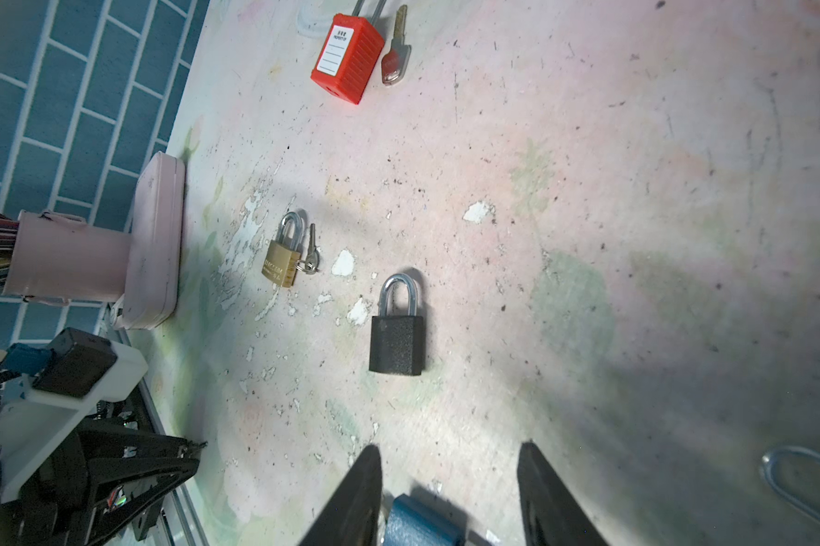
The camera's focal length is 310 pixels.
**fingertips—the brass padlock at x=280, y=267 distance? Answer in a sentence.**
Measured from the fingertips, the brass padlock at x=280, y=267 is 0.196 m away.

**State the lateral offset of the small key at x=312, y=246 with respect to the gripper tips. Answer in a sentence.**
Measured left/right from the fingertips, the small key at x=312, y=246 sits 0.095 m to the left.

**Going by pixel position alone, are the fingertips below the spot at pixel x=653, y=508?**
No.

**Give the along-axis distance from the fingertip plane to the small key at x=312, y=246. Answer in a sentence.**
Ignoring sideways offset, the small key at x=312, y=246 is ahead of the fingertips along the gripper's pointing direction by 0.157 m.

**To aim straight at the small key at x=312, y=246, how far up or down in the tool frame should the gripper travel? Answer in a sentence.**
According to the wrist camera, the small key at x=312, y=246 sits relative to the claw's center line at 0.005 m up.

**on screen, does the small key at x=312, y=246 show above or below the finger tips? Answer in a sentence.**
In the photo, the small key at x=312, y=246 is above the finger tips.

